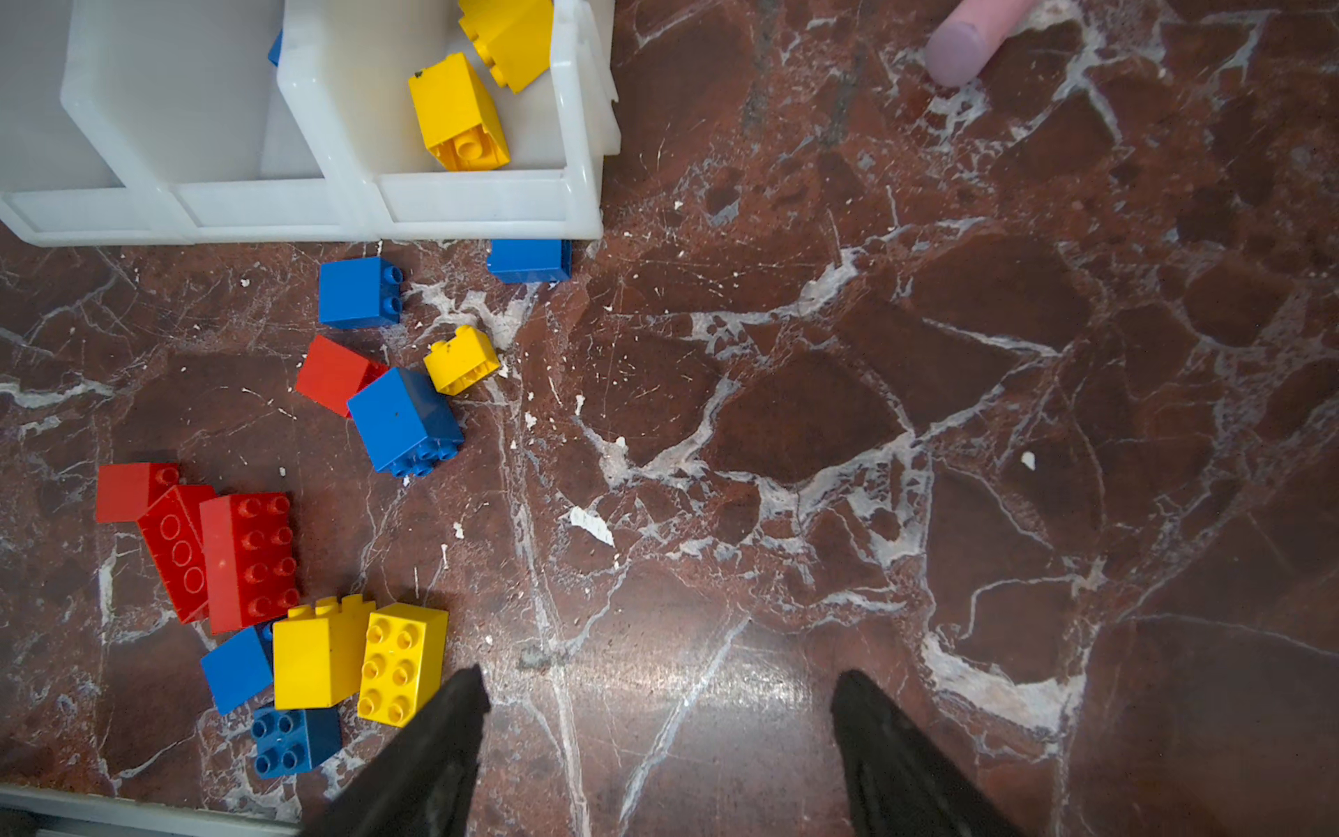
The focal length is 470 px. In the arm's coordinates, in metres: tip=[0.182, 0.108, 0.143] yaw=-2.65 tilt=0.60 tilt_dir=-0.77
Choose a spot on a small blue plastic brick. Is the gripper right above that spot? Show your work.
Small blue plastic brick: at (360, 286)
Where the gripper would land: (706, 561)
Error right in the image ≈ -0.185 m
Error up in the image ≈ 0.135 m
Image right, in the arm's axes = (cos(yaw), sin(yaw)) = (cos(-2.65), sin(-2.65)) = (-0.882, -0.472)
Image up, in the arm's axes = (-sin(yaw), cos(yaw)) = (0.472, -0.882)
Move = error right × image right + error up × image up = -0.185 × (-0.882, -0.472) + 0.135 × (0.472, -0.882) = (0.227, -0.032) m
Goal = tip + move = (0.182, 0.108) + (0.227, -0.032) = (0.409, 0.076) m
Distance to move = √(0.227² + (-0.032)²) = 0.229 m
Lined up (within 0.02 m)? 0.229 ≥ 0.02, so no
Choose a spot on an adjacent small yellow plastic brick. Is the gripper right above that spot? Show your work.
Adjacent small yellow plastic brick: at (406, 632)
Where the gripper would land: (706, 561)
Error right in the image ≈ -0.145 m
Error up in the image ≈ -0.032 m
Image right, in the arm's axes = (cos(yaw), sin(yaw)) = (cos(-2.65), sin(-2.65)) = (-0.882, -0.472)
Image up, in the arm's axes = (-sin(yaw), cos(yaw)) = (0.472, -0.882)
Move = error right × image right + error up × image up = -0.145 × (-0.882, -0.472) + (-0.032) × (0.472, -0.882) = (0.113, 0.097) m
Goal = tip + move = (0.182, 0.108) + (0.113, 0.097) = (0.295, 0.205) m
Distance to move = √(0.113² + 0.097²) = 0.149 m
Lined up (within 0.02 m)? 0.149 ≥ 0.02, so no
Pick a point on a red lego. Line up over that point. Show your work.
Red lego: at (337, 370)
Where the gripper would land: (706, 561)
Error right in the image ≈ -0.198 m
Error up in the image ≈ 0.092 m
Image right, in the arm's axes = (cos(yaw), sin(yaw)) = (cos(-2.65), sin(-2.65)) = (-0.882, -0.472)
Image up, in the arm's axes = (-sin(yaw), cos(yaw)) = (0.472, -0.882)
Move = error right × image right + error up × image up = -0.198 × (-0.882, -0.472) + 0.092 × (0.472, -0.882) = (0.218, 0.012) m
Goal = tip + move = (0.182, 0.108) + (0.218, 0.012) = (0.400, 0.120) m
Distance to move = √(0.218² + 0.012²) = 0.218 m
Lined up to begin with (within 0.02 m)? 0.218 ≥ 0.02, so no
